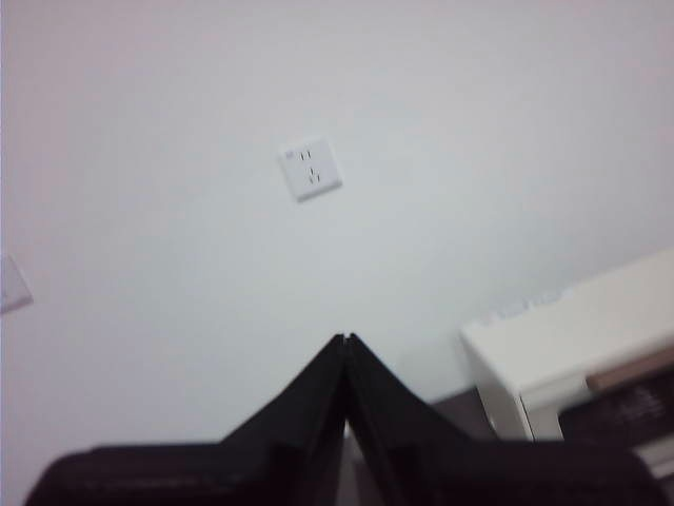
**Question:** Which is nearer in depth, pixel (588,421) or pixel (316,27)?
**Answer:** pixel (588,421)

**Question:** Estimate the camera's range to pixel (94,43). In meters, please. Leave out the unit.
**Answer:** 0.792

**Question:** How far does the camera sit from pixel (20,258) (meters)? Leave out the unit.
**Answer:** 0.843

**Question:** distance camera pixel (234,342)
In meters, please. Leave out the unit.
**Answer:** 0.903

